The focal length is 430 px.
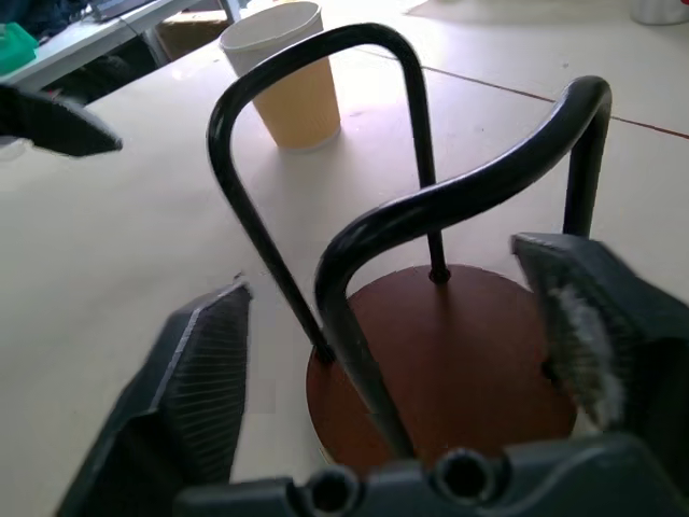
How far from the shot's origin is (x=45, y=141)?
0.206 metres

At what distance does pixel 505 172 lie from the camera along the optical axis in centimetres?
6.4

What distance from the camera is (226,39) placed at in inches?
11.32

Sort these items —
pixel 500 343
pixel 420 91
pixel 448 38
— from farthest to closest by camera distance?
pixel 448 38, pixel 500 343, pixel 420 91

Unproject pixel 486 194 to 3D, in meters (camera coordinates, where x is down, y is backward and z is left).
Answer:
(-0.010, -0.064, -0.022)

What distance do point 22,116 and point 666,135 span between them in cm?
34.1

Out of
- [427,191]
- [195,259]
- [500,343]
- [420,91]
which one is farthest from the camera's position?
[195,259]

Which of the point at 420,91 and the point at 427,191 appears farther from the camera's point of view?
the point at 420,91

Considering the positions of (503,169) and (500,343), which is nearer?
(503,169)

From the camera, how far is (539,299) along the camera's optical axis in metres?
0.089

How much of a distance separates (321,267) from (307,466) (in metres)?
0.105

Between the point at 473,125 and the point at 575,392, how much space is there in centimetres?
24.8

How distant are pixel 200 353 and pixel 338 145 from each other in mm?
255

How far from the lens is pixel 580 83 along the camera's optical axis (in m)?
0.076

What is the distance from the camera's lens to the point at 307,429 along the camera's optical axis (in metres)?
0.154

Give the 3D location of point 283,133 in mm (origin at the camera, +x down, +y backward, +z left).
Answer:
(-91, -309, 41)

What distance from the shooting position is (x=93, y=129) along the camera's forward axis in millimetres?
202

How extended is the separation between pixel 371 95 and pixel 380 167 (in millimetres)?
106

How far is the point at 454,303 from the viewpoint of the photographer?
0.559 feet

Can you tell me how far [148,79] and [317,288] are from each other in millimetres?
544

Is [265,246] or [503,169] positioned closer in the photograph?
[503,169]

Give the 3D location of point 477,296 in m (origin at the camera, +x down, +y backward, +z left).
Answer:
(0.016, -0.170, -0.055)

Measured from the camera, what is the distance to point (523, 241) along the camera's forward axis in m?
0.093
